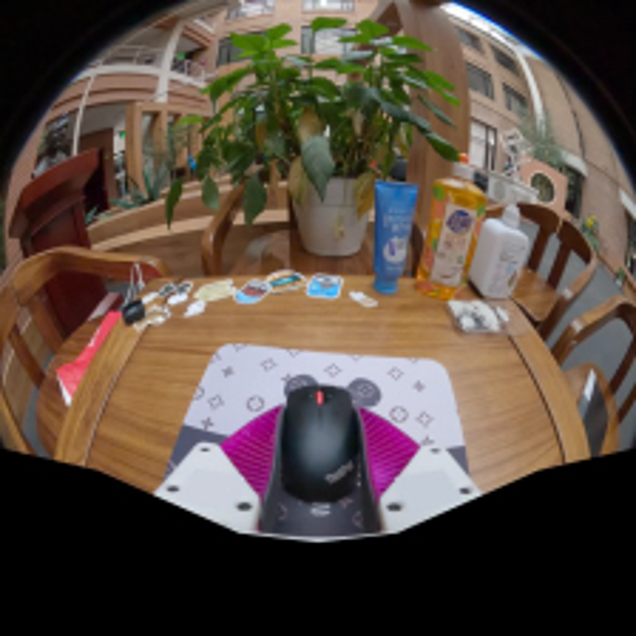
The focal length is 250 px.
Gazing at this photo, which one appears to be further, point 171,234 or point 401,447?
point 171,234

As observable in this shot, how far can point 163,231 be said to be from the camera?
134.3 centimetres

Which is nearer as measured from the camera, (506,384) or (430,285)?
(506,384)

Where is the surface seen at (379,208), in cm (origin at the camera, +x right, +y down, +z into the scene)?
(7.8, -14.0, 29.3)

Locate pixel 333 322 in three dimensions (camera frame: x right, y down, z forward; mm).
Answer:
(19, 6, 308)

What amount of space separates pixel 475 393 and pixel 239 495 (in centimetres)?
24.7

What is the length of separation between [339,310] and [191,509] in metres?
0.290

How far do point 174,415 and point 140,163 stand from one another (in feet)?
18.263

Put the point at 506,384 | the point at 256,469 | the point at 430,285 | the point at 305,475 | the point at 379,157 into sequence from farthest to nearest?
the point at 379,157
the point at 430,285
the point at 506,384
the point at 305,475
the point at 256,469

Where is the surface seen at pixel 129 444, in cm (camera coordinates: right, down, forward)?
(-18.5, 12.4, 16.1)

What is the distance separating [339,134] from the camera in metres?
0.621

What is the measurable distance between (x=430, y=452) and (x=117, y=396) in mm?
303

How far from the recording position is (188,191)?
224.6 cm

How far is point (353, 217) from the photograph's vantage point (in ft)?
2.319

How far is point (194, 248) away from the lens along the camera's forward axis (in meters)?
1.325

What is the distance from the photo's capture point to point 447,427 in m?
0.189

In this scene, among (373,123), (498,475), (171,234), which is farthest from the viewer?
(171,234)

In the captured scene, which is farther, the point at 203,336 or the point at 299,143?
the point at 299,143

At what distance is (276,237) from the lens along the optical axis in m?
0.980

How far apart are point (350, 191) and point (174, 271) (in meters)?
1.288

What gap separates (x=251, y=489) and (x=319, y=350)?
0.201 metres

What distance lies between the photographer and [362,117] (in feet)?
1.530

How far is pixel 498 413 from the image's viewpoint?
0.636 feet
